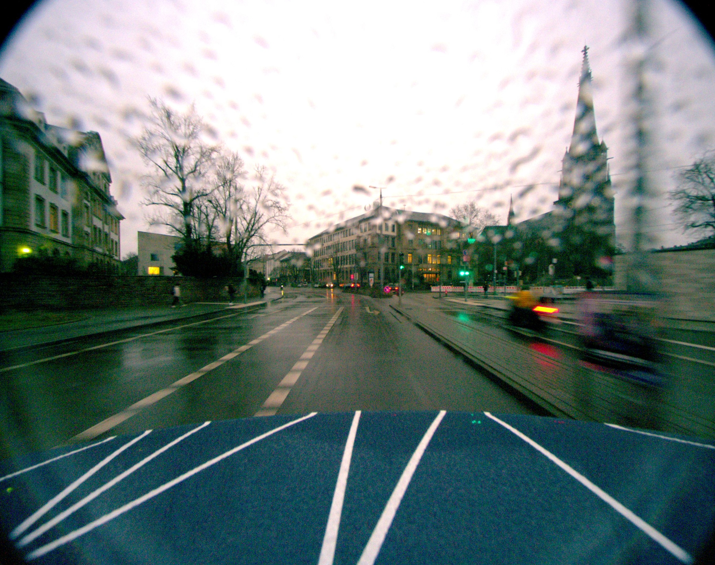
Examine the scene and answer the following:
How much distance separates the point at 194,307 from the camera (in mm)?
18992

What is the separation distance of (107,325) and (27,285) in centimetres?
901

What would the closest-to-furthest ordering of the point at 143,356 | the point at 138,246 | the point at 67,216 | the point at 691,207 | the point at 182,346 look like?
the point at 143,356 → the point at 182,346 → the point at 67,216 → the point at 691,207 → the point at 138,246

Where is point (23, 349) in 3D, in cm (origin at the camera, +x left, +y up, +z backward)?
(921, -176, -688)

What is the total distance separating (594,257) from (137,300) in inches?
3972

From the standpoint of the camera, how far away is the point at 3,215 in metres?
20.9

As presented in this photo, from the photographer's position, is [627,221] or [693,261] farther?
[693,261]

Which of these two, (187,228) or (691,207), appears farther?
(691,207)

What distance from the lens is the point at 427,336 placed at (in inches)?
293

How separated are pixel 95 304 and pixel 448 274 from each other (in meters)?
76.1

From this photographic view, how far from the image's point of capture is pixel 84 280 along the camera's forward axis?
16.0 meters

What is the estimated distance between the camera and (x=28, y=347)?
23.2ft

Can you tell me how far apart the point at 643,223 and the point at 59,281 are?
24.5 meters

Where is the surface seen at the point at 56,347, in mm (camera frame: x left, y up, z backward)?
(8915, -1836, -7392)

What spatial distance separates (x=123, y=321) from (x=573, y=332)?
633 inches

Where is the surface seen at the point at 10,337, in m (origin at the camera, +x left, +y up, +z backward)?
(11.40, -1.72, -8.22)

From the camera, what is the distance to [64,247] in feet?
92.1

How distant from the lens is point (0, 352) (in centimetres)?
660

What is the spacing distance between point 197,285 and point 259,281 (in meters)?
11.8

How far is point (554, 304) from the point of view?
6.65 m

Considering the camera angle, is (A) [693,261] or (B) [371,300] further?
(B) [371,300]

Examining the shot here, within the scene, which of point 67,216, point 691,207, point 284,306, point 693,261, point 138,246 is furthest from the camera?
point 138,246

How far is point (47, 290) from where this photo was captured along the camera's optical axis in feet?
48.8
